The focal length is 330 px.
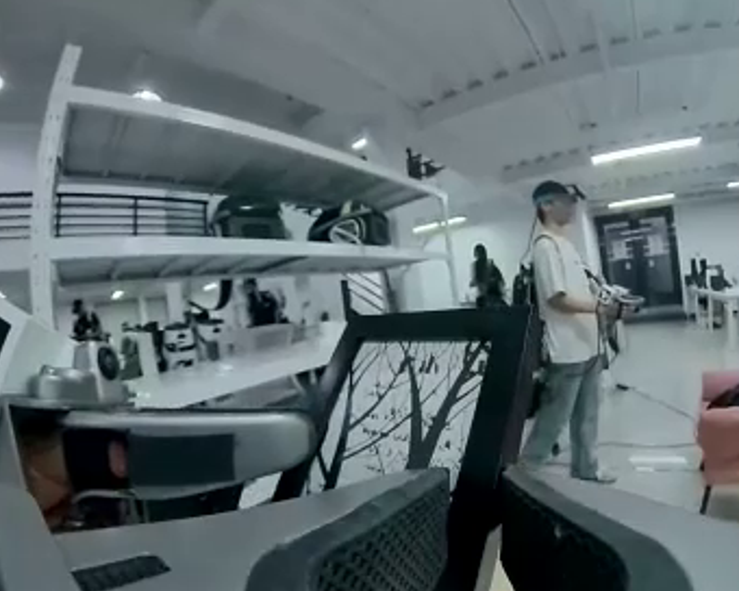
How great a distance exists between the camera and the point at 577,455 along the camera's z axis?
1519 millimetres

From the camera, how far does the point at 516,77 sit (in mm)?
2194

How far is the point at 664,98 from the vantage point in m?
2.09

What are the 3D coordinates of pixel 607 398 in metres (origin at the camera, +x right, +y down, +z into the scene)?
(2.171, 0.982, 2.420)

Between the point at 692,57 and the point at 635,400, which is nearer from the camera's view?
the point at 692,57

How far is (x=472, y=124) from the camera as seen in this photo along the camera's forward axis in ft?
10.35

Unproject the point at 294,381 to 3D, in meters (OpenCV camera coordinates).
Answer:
(-0.528, 0.580, 2.280)

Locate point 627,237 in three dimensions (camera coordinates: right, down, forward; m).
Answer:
(4.122, -1.033, 4.230)

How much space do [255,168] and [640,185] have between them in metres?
5.36

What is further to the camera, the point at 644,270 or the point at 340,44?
the point at 644,270

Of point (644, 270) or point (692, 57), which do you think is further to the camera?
point (644, 270)

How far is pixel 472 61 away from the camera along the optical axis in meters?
2.16

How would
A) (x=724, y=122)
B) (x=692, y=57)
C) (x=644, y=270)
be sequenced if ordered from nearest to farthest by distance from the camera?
(x=692, y=57)
(x=724, y=122)
(x=644, y=270)

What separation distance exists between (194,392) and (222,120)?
35.58 inches

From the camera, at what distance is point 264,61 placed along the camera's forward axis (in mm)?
1914

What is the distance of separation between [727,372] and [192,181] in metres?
2.89

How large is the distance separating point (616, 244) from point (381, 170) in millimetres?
4794

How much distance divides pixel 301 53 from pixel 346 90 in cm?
44.9

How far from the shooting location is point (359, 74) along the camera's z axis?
2.39 metres

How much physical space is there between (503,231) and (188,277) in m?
4.41

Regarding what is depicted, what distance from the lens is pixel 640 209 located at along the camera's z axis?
13.174 feet

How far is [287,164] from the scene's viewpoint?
1.49m

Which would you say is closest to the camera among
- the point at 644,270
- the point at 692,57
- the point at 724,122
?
the point at 692,57
